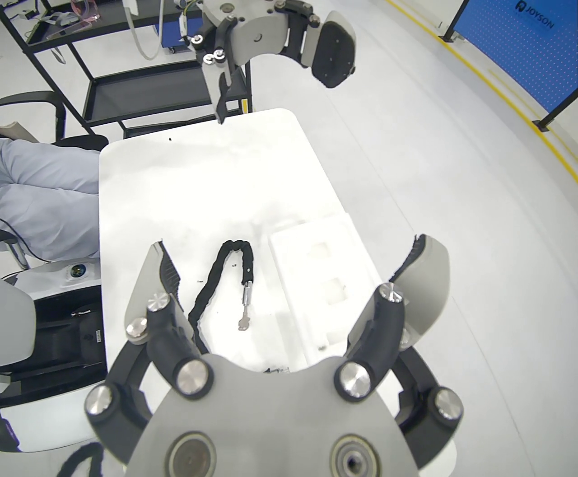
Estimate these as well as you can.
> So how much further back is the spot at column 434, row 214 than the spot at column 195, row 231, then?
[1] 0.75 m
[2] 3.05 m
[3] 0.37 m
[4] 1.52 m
1
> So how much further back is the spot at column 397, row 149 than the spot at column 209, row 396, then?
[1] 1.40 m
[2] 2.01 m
1
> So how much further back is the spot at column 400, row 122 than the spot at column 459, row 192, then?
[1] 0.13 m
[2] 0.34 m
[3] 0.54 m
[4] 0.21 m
4
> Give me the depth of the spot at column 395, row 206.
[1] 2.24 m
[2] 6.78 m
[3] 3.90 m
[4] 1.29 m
4
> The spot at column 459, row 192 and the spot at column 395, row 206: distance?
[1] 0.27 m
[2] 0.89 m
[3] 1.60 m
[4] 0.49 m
4
